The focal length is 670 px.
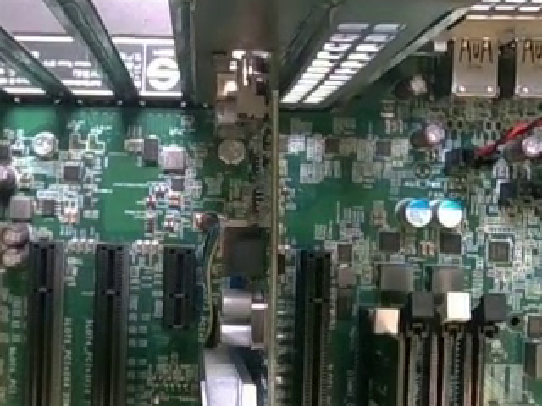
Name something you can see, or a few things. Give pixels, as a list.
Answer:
- gpu [241,271]

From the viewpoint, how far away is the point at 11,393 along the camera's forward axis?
0.198m

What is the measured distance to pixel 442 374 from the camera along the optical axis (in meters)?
0.211

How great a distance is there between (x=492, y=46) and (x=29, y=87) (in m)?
0.133

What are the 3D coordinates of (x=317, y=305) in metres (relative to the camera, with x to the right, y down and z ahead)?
(0.013, 0.031, 0.205)

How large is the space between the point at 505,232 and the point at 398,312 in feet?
0.156

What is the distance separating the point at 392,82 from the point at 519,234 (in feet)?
0.200

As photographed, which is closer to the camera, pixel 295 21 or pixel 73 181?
pixel 295 21

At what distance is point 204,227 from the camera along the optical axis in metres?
0.206

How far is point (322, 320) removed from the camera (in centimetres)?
20.6

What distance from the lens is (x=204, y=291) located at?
20.6 centimetres

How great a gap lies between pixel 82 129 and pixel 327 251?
8.5 cm

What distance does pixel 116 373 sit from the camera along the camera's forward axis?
202 millimetres

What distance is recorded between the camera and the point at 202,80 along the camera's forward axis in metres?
0.170

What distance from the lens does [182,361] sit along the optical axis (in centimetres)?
20.6

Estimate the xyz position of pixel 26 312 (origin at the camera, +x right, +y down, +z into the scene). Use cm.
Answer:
(-7.6, 3.4, 19.9)

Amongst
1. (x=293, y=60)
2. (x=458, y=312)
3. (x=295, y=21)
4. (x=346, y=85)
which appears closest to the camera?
(x=295, y=21)

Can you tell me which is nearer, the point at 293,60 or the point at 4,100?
the point at 293,60
